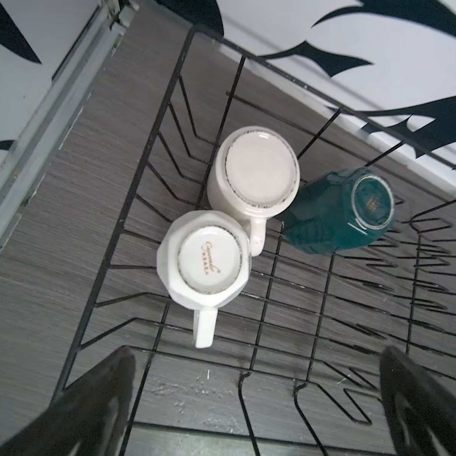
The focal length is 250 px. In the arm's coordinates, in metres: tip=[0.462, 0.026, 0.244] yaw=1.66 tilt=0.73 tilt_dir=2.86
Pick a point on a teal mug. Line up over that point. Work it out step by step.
Teal mug: at (340, 211)
Going straight down, the gripper lands at: (206, 317)
Offset right in the picture ~ 0.112 m
Offset up in the picture ~ 0.082 m
Picture right, in the arm's axes = (cos(yaw), sin(yaw)) = (cos(1.66), sin(1.66)) = (-0.089, 0.996)
Picture up, in the arm's axes = (-sin(yaw), cos(yaw)) = (-0.996, -0.089)
Move = offset right * picture right + offset up * picture up = 0.112 * (-0.089, 0.996) + 0.082 * (-0.996, -0.089) = (-0.092, 0.104) m
New position = tip + move = (0.462, 0.026) + (-0.092, 0.104) = (0.370, 0.130) m
Length of the move = sqrt((-0.092)**2 + 0.104**2) = 0.139 m
Lined up before the move (within 0.02 m)? 0.139 >= 0.02, so no
